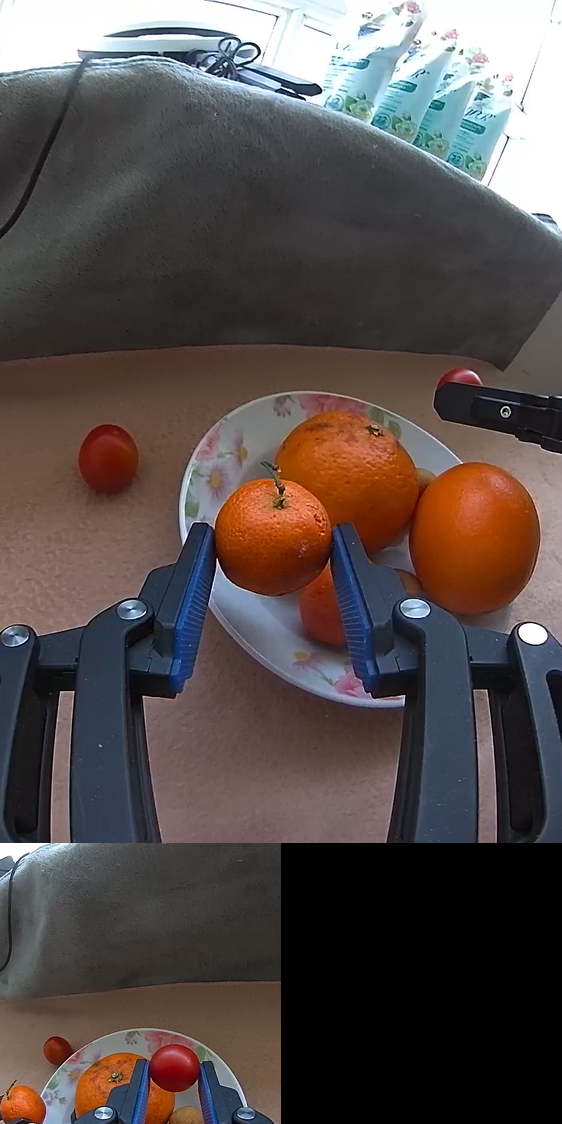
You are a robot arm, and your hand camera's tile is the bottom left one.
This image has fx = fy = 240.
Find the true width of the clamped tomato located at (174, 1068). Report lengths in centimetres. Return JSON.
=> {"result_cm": 2.4}
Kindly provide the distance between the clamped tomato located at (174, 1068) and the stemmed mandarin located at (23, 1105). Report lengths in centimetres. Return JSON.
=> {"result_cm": 11.3}
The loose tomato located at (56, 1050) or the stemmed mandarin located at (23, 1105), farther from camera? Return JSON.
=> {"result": "loose tomato"}
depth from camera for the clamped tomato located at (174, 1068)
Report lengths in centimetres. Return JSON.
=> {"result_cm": 10.9}
